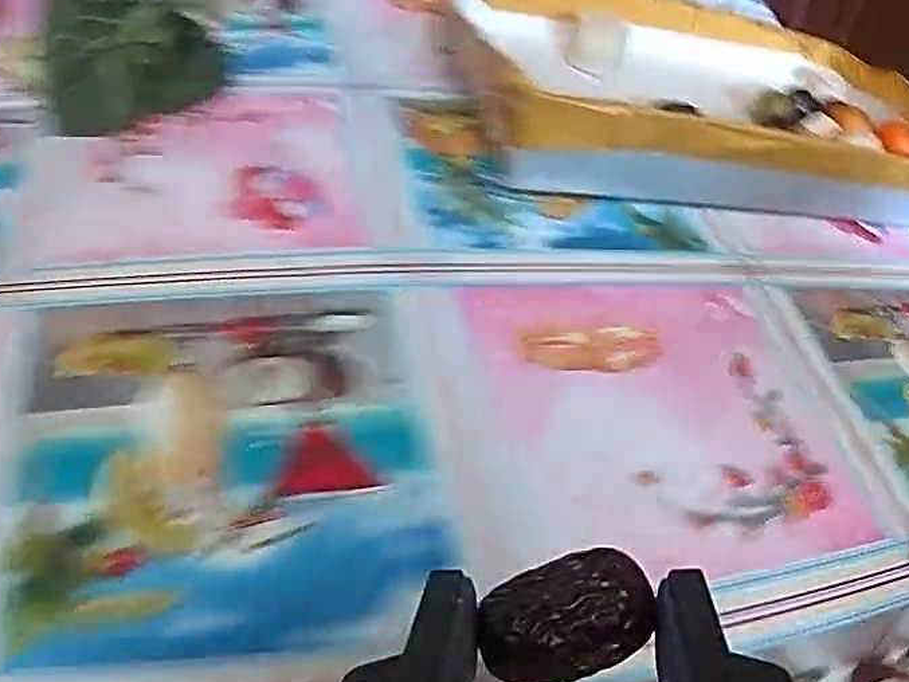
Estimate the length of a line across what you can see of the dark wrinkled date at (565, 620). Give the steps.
Physical size ≈ 1.9 cm
Edges: (543, 564), (588, 677)
Apparent size = sqrt((588 - 543)^2 + (677 - 564)^2) = 122 px
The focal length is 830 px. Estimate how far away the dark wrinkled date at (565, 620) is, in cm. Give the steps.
Distance = focal length * physical size / apparent size = 830 * 1.9 / 122 = 12.9 cm
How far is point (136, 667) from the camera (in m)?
0.169
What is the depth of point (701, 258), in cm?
35.1
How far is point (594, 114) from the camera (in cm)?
32.1
